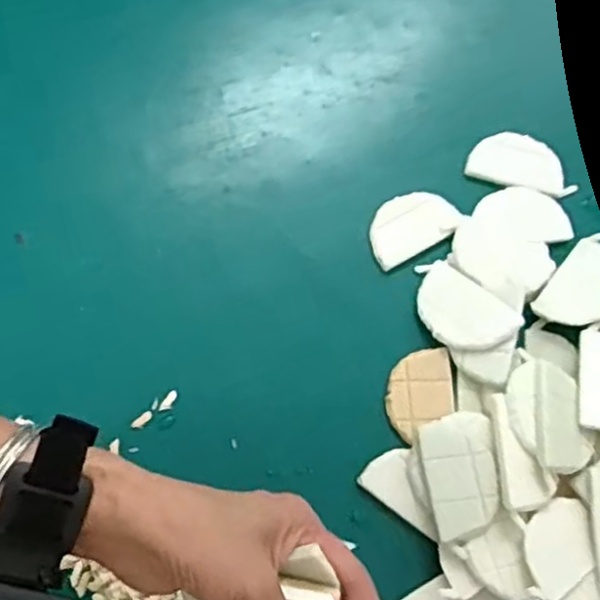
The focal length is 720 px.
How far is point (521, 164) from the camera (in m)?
0.527
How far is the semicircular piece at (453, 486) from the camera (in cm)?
43.5
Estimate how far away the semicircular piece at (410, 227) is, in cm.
50.9
